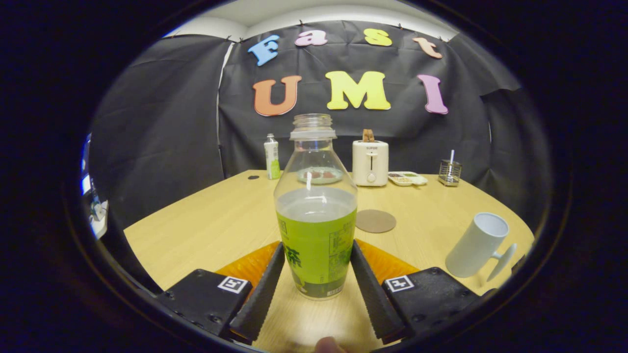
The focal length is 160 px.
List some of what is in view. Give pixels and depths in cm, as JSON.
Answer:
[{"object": "table", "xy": [206, 230], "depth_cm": 27.1}]

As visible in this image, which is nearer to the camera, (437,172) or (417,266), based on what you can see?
(417,266)

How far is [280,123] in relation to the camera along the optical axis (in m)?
0.829

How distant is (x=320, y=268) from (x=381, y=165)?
0.464m

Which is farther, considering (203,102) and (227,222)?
(203,102)

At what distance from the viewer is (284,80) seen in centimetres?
75.7

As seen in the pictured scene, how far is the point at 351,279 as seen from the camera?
16.3 centimetres

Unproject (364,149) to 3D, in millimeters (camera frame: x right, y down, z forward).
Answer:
(150, -112, 495)

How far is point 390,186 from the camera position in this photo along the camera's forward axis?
52.1 cm

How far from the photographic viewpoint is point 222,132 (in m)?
0.856

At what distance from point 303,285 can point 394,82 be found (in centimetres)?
100.3

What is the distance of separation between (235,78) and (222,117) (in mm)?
343

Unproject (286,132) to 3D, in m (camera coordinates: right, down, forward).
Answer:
(-0.177, -0.301, 0.836)

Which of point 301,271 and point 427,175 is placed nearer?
point 301,271

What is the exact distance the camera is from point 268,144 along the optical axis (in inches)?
24.35

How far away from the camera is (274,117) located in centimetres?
82.5

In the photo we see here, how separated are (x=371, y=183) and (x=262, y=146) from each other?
0.668m

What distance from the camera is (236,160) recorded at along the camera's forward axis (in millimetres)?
925
